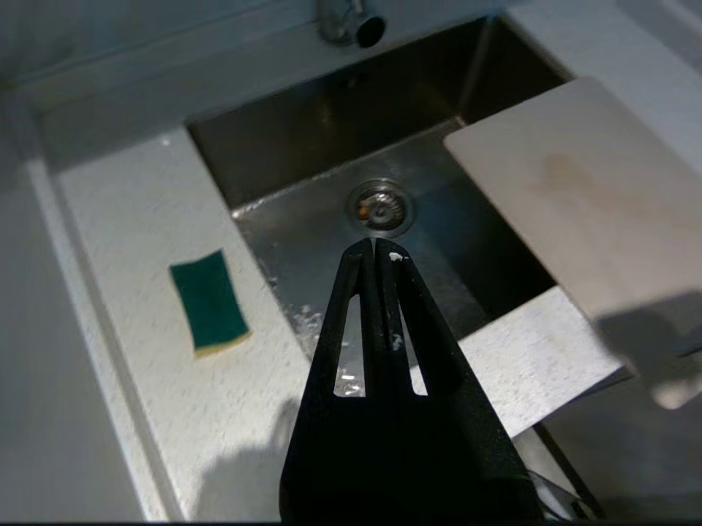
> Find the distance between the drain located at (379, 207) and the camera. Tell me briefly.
Around 80.4 centimeters.
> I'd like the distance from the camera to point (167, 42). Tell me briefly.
59.4 centimeters or so.
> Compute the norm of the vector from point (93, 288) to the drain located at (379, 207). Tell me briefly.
Roughly 47.5 centimeters.
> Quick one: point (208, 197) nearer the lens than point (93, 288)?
no
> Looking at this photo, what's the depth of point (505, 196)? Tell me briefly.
About 54.8 centimeters.
